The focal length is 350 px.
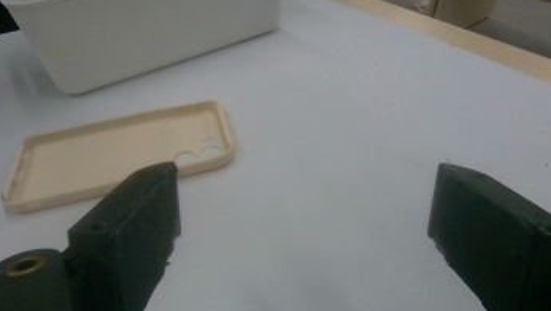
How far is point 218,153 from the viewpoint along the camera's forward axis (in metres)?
0.279

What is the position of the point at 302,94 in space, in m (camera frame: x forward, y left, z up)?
(0.335, -0.026, 0.059)

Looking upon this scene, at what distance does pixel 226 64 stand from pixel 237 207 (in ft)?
0.645

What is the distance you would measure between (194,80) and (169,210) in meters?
0.294

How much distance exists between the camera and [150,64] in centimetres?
36.3

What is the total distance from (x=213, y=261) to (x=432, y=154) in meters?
0.184

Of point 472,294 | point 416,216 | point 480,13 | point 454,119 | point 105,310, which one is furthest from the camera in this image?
point 480,13

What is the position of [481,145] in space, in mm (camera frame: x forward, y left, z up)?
(277, -166, 8)

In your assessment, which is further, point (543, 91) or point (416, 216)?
point (543, 91)

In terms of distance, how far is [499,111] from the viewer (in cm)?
30.7

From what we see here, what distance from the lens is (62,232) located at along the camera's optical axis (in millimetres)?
229

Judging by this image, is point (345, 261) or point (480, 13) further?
point (480, 13)

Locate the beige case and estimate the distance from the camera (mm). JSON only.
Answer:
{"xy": [113, 154], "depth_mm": 281}

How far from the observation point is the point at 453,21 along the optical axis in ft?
6.042

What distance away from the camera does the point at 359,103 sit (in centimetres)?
32.1

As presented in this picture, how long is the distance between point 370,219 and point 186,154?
0.150 m

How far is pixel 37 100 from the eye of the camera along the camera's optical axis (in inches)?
13.43

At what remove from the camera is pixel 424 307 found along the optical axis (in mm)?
187

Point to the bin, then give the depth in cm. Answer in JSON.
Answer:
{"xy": [143, 24], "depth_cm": 33.5}
